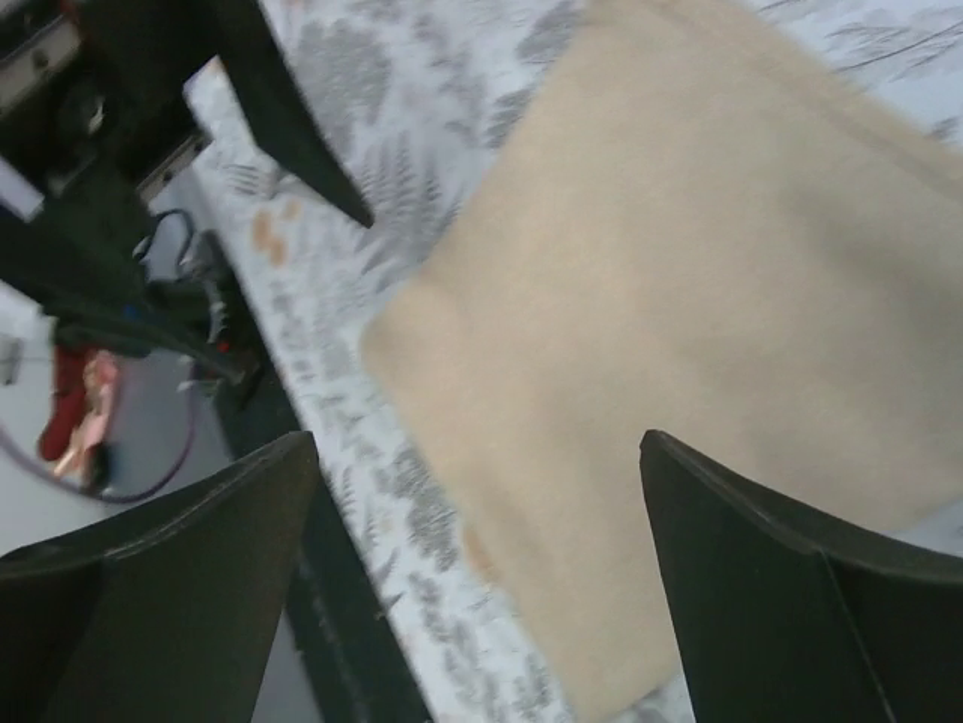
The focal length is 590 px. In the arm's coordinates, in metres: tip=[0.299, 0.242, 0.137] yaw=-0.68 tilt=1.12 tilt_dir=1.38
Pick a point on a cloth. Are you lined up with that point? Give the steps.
Cloth: at (683, 256)
Going straight down, the gripper lands at: (696, 426)
Offset right in the picture ≈ -0.003 m
Offset up in the picture ≈ 0.069 m
Picture right, in the arm's axes = (cos(yaw), sin(yaw)) = (cos(-0.68), sin(-0.68)) = (0.778, -0.629)
Picture up, in the arm's axes = (-sin(yaw), cos(yaw)) = (0.629, 0.778)
Move = offset right × picture right + offset up × picture up = -0.003 × (0.778, -0.629) + 0.069 × (0.629, 0.778) = (0.041, 0.056) m
Goal = tip + move = (0.299, 0.242) + (0.041, 0.056) = (0.340, 0.298) m
Length of the move = √(0.041² + 0.056²) = 0.069 m
Lined up (within 0.02 m)? 0.069 ≥ 0.02, so no
